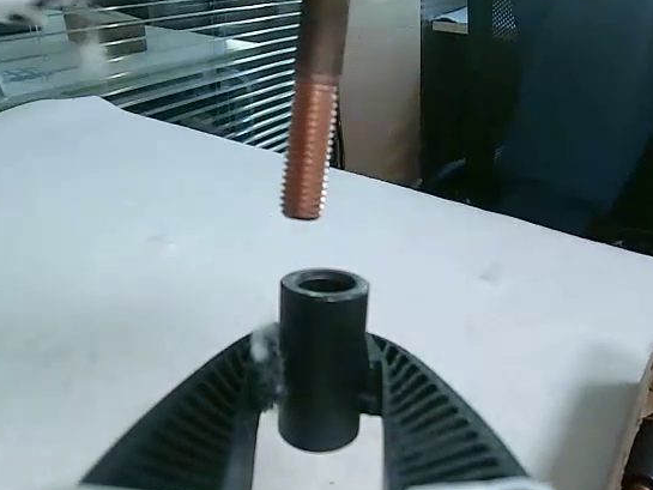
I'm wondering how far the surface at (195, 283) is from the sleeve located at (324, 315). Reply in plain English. I get 264 mm.
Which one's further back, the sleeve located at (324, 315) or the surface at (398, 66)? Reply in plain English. The surface at (398, 66).
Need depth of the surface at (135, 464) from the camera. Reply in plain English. About 87 mm from the camera.
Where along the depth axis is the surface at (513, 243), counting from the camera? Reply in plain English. Estimated at 395 mm.
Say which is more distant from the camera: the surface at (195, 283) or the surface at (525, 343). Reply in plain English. I think the surface at (195, 283).
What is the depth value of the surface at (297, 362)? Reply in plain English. It's 118 mm away.
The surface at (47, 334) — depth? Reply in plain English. 321 mm from the camera.
